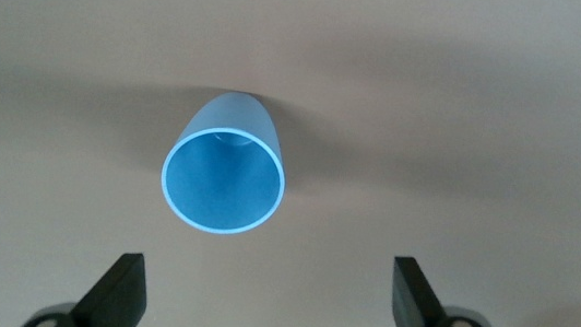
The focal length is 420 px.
Q: what sideways move puts the gripper in line with the mid blue cup? Reply in plain English.
A: Around 47 mm left.
Q: How far in front of the tool tip does the mid blue cup sit along the tool axis, ignoring sideways offset? Reply in plain English.
A: 163 mm more.
